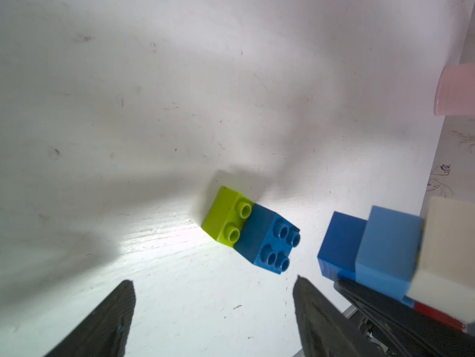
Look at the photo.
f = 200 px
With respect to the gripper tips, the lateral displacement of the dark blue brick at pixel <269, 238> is 3.3 cm right.
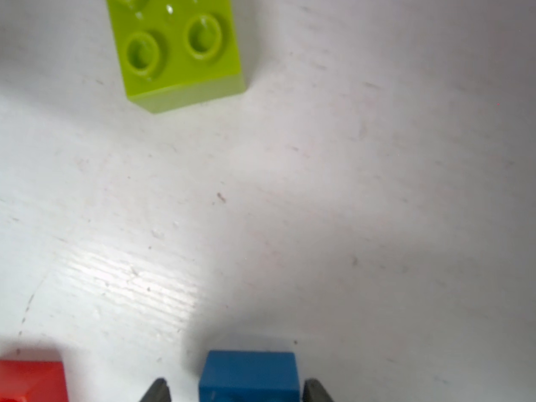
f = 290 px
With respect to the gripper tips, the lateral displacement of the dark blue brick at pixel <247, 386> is 0.5 cm right.
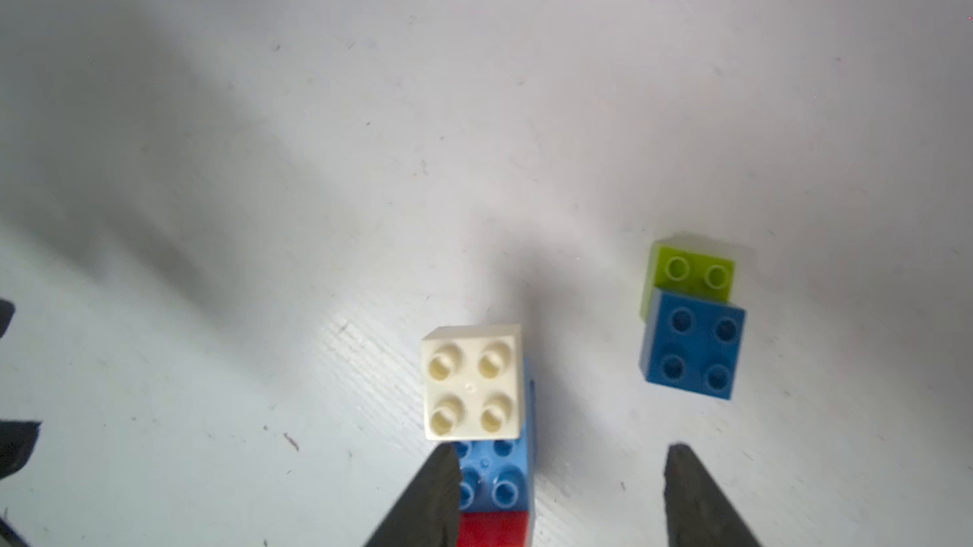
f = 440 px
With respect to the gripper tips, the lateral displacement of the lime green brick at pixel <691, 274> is 5.6 cm right.
